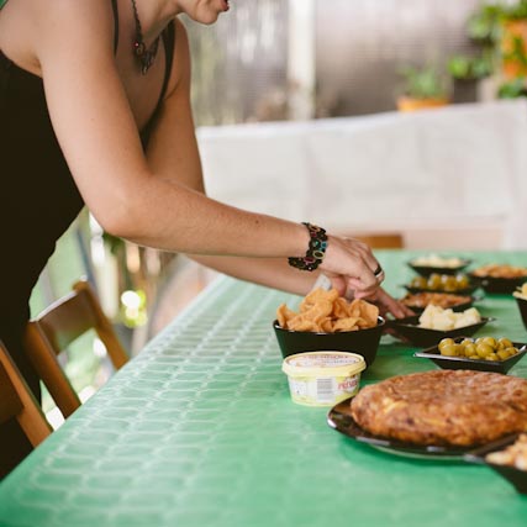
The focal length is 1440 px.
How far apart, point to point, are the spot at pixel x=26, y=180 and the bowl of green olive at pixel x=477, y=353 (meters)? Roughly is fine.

0.76

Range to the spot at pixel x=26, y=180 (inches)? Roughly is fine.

86

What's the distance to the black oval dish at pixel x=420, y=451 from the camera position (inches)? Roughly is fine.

62

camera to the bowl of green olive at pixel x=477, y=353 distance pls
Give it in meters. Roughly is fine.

1.90

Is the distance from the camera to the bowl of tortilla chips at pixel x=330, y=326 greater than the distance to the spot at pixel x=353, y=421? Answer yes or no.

Yes

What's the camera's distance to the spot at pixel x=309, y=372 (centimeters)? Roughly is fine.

179

